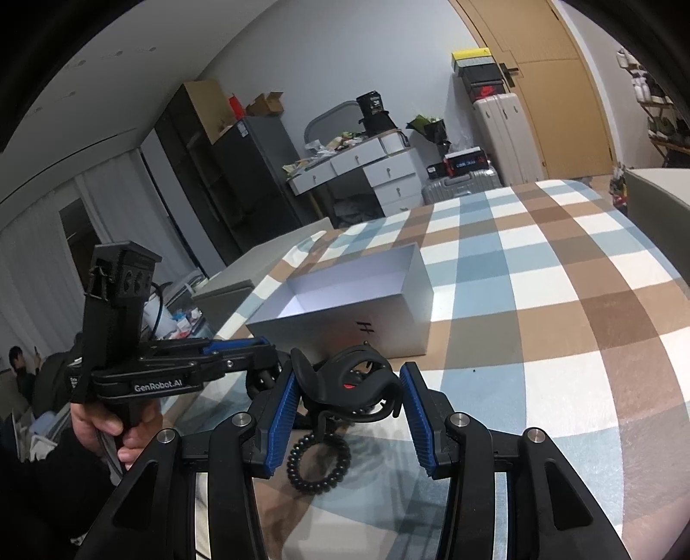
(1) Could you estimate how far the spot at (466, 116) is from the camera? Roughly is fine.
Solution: Somewhere near 155 cm.
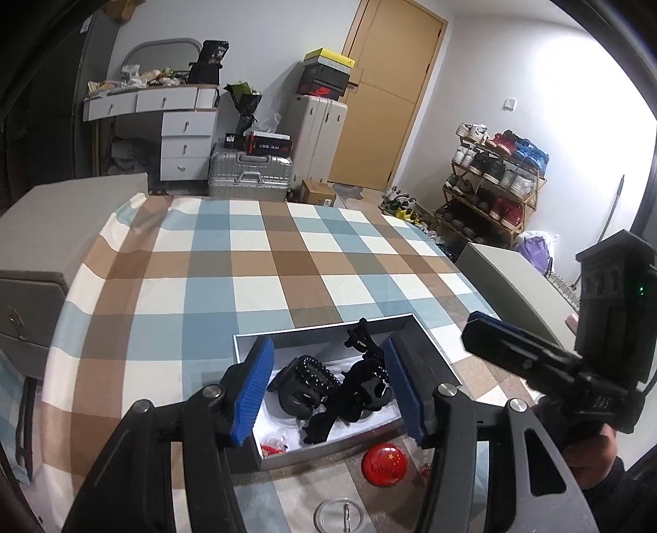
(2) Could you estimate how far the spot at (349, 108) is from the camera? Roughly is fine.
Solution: Somewhere near 181 cm.
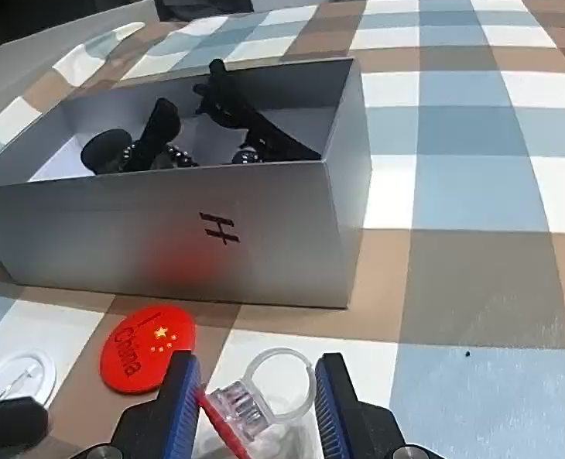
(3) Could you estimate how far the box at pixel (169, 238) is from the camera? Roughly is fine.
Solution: Somewhere near 18 cm.
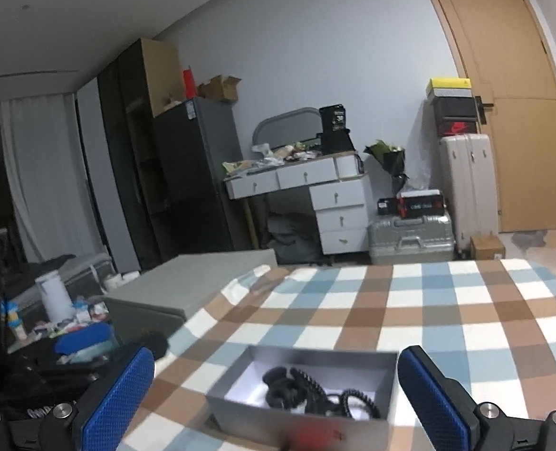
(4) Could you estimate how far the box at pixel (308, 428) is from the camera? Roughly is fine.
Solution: Somewhere near 21 cm.
